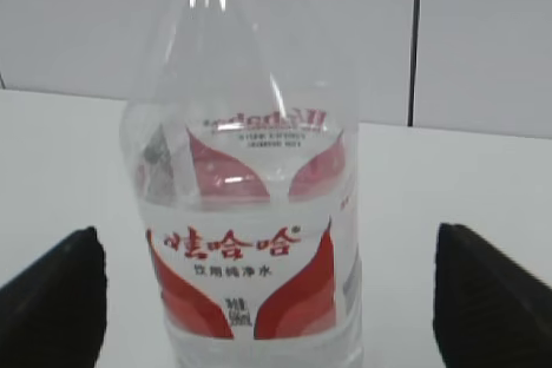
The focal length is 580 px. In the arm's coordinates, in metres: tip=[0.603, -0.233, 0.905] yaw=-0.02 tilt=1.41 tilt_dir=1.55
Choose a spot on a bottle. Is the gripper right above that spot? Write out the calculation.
Bottle: pixel (248, 238)
Where the gripper would land: below the picture
Gap right in the picture ≈ -0.004 m
Gap up in the picture ≈ 0.020 m
Picture right, in the arm's axes = (cos(yaw), sin(yaw)) = (cos(-0.02), sin(-0.02)) = (1.000, -0.020)
Picture up, in the arm's axes = (-sin(yaw), cos(yaw)) = (0.020, 1.000)
Move = gap right × picture right + gap up × picture up = -0.004 × (1.000, -0.020) + 0.020 × (0.020, 1.000) = (-0.004, 0.020) m
Target = tip + move = (0.603, -0.233) + (-0.004, 0.020) = (0.599, -0.213) m
Distance to move = √((-0.004)² + 0.020²) = 0.02040 m
Lined up (within 0.02 m)? 0.02040 ≥ 0.02, so no
